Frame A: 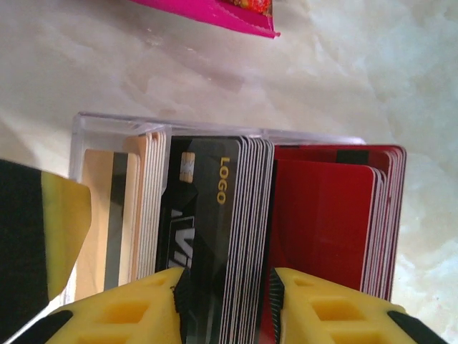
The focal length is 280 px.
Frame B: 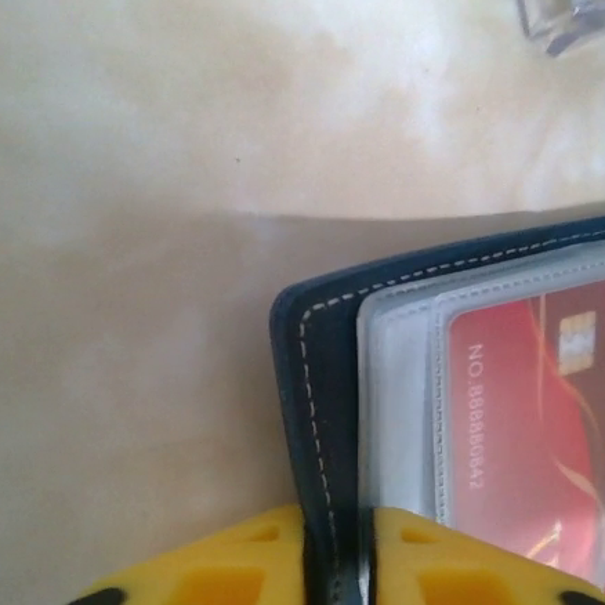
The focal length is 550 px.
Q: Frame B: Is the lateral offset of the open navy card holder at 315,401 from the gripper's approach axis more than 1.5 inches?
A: nope
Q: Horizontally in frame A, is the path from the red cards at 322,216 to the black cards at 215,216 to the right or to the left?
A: left
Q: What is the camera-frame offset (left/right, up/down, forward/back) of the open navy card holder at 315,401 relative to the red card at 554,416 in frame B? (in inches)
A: left by 1.7, up by 0.2, back by 0.7
